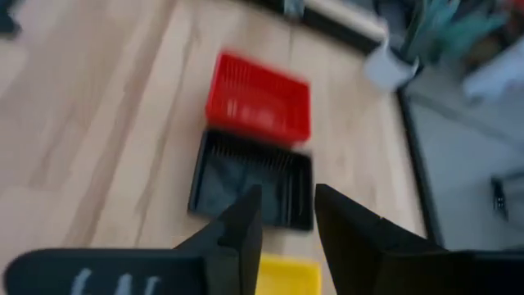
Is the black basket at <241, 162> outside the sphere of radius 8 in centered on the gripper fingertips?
yes
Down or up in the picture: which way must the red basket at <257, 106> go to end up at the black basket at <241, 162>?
down
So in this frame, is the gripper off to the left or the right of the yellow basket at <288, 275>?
left
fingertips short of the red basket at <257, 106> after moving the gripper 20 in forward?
no
